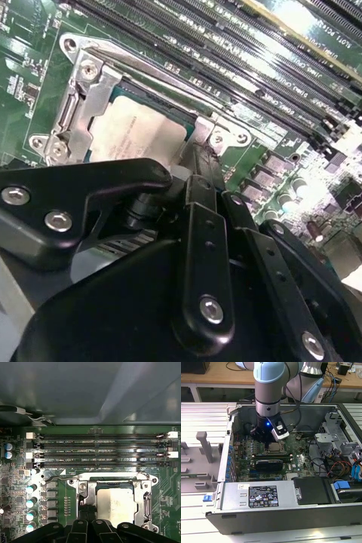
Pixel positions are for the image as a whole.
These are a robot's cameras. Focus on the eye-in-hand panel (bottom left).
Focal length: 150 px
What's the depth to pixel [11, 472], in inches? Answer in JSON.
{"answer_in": 6.4}
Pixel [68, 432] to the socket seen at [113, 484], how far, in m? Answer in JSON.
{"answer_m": 0.078}
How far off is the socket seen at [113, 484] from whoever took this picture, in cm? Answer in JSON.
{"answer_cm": 16.6}
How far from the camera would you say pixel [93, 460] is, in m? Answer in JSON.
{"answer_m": 0.170}
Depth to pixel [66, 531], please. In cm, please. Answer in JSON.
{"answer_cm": 10.5}
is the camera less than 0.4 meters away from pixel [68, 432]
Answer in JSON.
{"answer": true}
